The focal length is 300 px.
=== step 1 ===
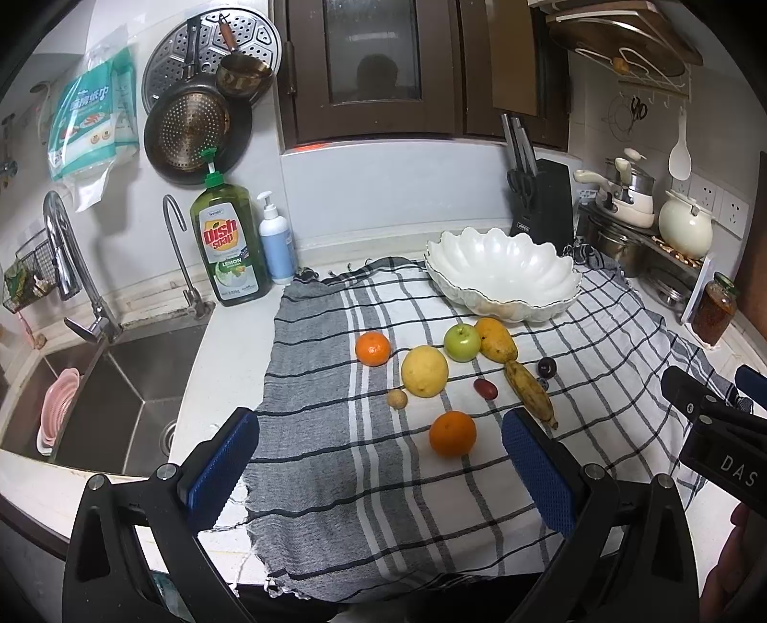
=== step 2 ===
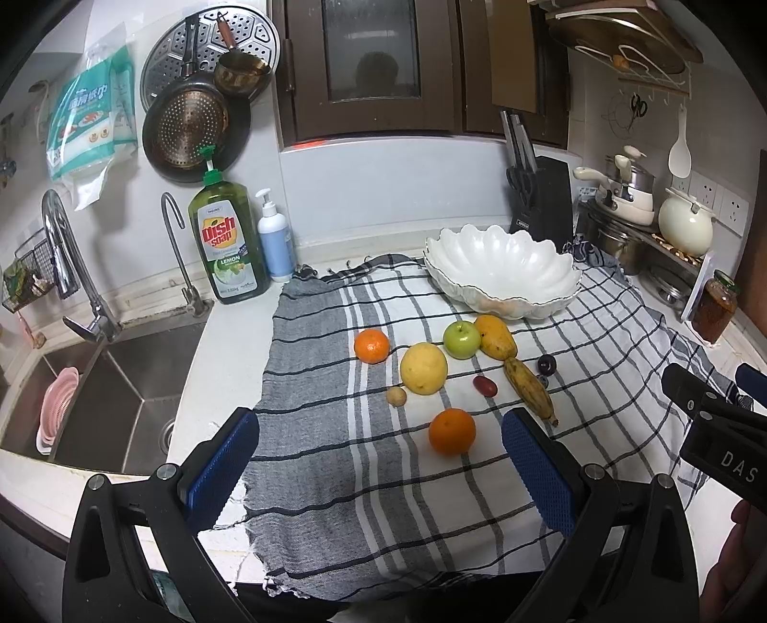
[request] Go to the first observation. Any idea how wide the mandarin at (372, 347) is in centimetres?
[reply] 4.5 cm
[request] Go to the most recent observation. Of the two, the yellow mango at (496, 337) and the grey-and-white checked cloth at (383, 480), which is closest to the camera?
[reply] the grey-and-white checked cloth
